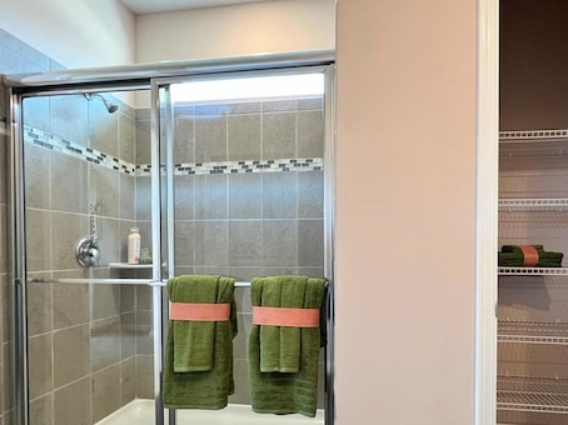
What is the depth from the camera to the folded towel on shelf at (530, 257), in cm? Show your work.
Opposite edges: (498, 256), (563, 256)
Actual span parallel to the image plane ≈ 35.0 cm
Span in the image = 563 − 498 = 65 px
Focal length ≈ 360 px
Distance from the camera = focal length × actual span ÷ span in the image = 360 × 35.0 ÷ 65 = 193.8 cm
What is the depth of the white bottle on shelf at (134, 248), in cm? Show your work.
Opposite edges: (134, 226), (134, 264)
Actual span parallel to the image plane ≈ 24.6 cm
Span in the image = 264 − 226 = 38 px
Distance from the camera = focal length × actual span ÷ span in the image = 360 × 24.6 ÷ 38 = 233.1 cm
